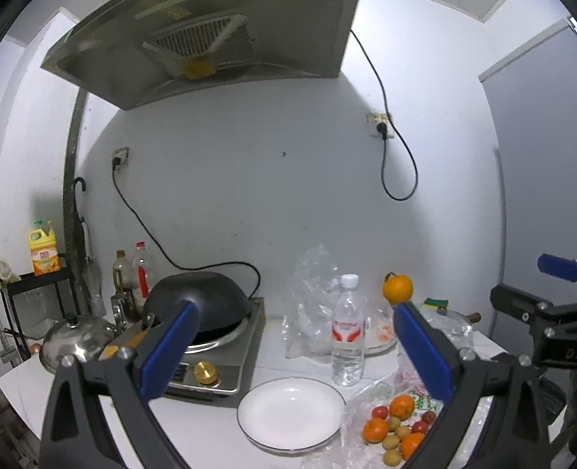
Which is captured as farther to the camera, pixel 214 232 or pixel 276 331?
pixel 214 232

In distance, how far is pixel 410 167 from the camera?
0.704 meters

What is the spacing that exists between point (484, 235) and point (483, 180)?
0.730 feet

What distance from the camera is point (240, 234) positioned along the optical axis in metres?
0.749

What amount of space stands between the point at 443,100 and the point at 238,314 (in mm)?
1037

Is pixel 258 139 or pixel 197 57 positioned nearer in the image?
pixel 197 57

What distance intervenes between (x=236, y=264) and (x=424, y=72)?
103.8 centimetres

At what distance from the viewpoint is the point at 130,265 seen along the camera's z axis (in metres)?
0.704

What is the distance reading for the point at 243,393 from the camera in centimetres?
38.2

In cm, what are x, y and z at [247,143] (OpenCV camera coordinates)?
(-13.6, -30.0, 72.9)

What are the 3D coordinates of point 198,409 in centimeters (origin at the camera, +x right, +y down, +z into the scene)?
(-16.9, 32.0, 32.3)

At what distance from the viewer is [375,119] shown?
69.1 cm

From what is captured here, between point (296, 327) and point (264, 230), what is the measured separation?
0.340 m

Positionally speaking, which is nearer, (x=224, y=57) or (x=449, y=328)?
(x=449, y=328)

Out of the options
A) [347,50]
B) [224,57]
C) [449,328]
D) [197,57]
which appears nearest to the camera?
[449,328]

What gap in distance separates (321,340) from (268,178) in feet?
1.654

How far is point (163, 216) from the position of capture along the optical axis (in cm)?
76.1

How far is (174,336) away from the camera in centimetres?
8.4

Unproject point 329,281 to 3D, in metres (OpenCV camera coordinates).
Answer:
(0.103, 0.118, 0.584)

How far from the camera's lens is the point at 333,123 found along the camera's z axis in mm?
710

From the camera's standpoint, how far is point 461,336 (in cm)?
31.4

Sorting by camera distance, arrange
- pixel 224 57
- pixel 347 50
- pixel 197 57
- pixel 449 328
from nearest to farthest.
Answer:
pixel 449 328 < pixel 197 57 < pixel 224 57 < pixel 347 50

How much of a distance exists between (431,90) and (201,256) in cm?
107.0
